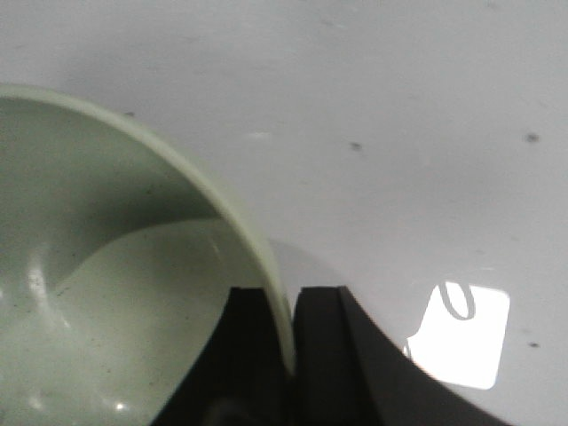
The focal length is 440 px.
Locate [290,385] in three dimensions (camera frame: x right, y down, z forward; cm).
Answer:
(0.2, 3.5, 8.4)

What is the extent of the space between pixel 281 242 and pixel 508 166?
0.101m

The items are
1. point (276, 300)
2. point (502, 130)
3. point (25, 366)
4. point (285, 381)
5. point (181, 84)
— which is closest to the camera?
point (285, 381)

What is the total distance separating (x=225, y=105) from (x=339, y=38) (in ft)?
0.191

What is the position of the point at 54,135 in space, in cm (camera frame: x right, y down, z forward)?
(-7.0, -2.1, 13.6)

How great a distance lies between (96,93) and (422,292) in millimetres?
180

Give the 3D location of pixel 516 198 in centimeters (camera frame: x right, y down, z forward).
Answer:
(9.6, -0.2, 17.9)

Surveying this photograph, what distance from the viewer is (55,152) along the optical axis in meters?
0.139

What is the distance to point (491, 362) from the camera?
187mm

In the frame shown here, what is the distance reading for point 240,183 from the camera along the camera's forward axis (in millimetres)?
203

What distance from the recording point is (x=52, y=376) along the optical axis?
153 millimetres

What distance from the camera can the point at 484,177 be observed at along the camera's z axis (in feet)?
0.593

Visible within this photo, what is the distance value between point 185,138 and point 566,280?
175 mm

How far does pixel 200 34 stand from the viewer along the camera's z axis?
20.1 centimetres

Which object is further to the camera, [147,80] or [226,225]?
[147,80]

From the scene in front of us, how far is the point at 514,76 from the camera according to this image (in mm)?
175

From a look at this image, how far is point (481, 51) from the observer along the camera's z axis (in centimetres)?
17.6

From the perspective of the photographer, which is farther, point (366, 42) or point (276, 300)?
point (366, 42)

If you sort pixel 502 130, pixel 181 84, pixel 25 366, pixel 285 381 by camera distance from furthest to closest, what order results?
1. pixel 181 84
2. pixel 502 130
3. pixel 25 366
4. pixel 285 381

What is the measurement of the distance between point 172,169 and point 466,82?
122 mm

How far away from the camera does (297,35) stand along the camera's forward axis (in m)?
0.192

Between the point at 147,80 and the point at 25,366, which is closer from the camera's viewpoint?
the point at 25,366

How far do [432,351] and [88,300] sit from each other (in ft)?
0.468
